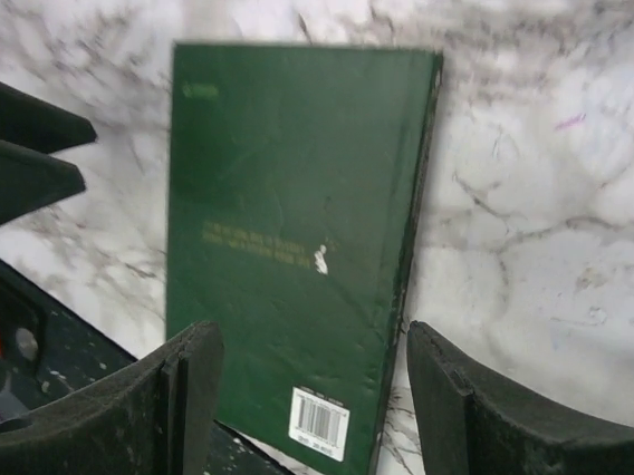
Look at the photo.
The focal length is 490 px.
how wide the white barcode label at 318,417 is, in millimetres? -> Around 33 millimetres
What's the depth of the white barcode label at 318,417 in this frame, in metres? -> Around 0.258 metres
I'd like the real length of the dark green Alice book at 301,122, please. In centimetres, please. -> Around 21.3 centimetres
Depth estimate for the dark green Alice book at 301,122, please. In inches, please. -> Around 9.1 inches
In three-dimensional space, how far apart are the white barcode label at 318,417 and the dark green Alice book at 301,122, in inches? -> Around 6.0 inches
